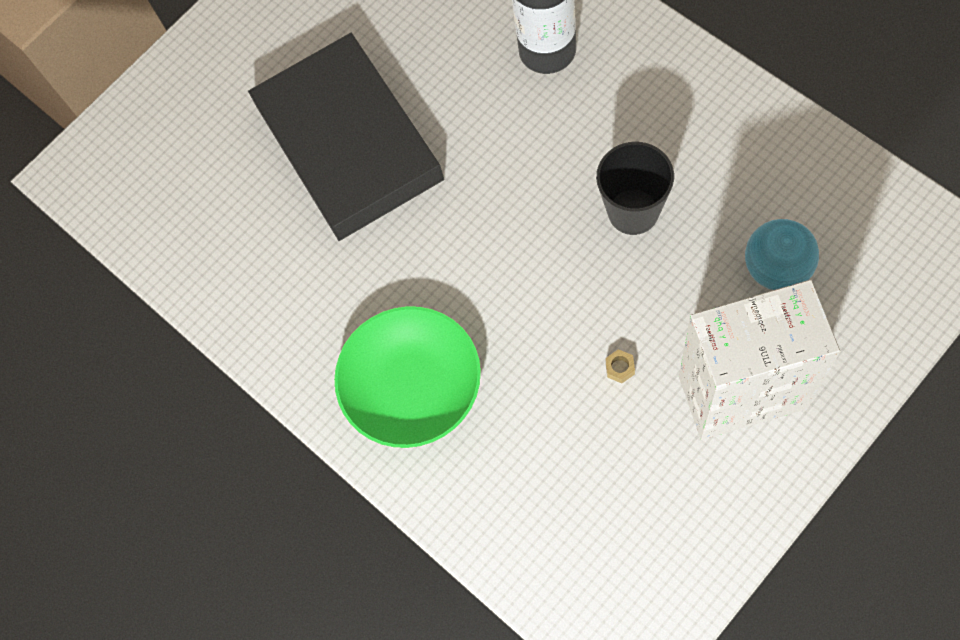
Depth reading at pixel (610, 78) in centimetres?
124.1cm
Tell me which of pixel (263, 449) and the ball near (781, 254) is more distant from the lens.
pixel (263, 449)
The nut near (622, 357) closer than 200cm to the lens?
yes
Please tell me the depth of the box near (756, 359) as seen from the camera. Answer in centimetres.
95.1cm
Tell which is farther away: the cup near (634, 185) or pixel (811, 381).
the cup near (634, 185)
